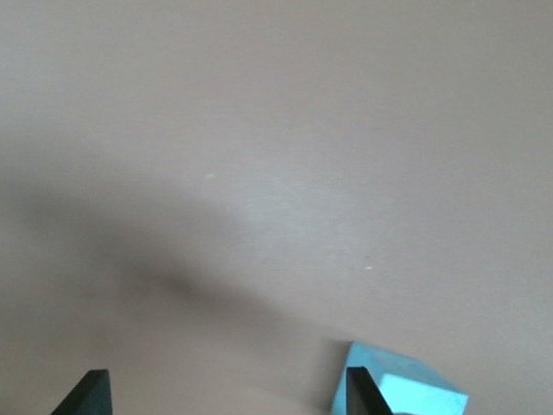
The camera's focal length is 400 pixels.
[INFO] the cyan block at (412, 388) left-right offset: Right: 108 millimeters.
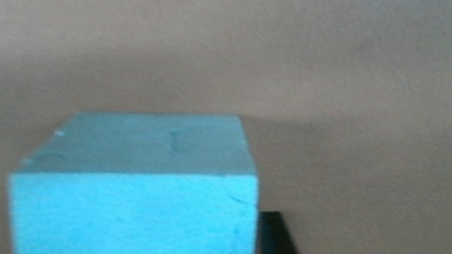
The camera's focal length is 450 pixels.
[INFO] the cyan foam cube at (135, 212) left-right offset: Left: 4 millimeters.
